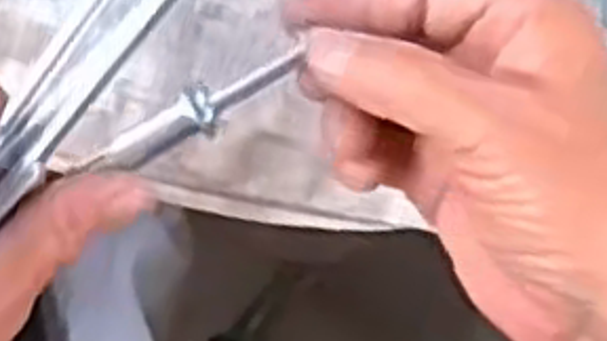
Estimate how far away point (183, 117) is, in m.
0.394
